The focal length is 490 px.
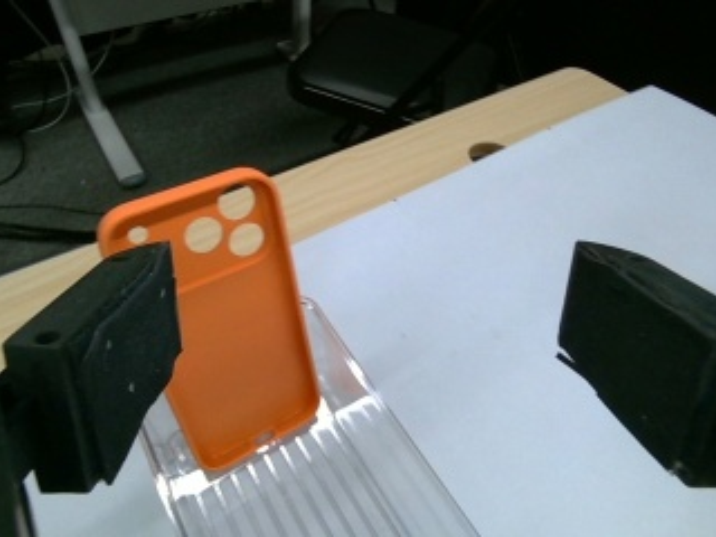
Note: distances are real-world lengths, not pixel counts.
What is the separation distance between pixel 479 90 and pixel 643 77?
0.329 meters

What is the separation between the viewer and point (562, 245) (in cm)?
39.8

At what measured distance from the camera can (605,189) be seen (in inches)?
17.63

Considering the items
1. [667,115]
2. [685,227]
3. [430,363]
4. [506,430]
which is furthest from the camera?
[667,115]

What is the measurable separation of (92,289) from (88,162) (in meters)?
1.491

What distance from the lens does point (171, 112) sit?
4.957 ft

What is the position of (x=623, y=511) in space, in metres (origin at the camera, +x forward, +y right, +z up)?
(0.270, 0.145, -0.133)

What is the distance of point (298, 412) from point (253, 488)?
0.150 ft

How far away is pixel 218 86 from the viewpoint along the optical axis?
64.23 inches

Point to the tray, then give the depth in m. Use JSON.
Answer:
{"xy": [336, 479], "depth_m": 0.264}

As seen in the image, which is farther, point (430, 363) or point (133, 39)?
point (133, 39)

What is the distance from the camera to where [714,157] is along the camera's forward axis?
0.496m

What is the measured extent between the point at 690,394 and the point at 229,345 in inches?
7.79

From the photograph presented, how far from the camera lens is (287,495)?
256 mm

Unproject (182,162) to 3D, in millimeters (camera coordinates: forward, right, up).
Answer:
(1370, -504, 304)

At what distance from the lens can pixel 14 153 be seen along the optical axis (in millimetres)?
1336

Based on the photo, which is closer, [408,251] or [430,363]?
[430,363]

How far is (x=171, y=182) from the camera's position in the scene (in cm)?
131.8

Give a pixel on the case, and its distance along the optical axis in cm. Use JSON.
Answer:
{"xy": [231, 325], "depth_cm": 23.1}
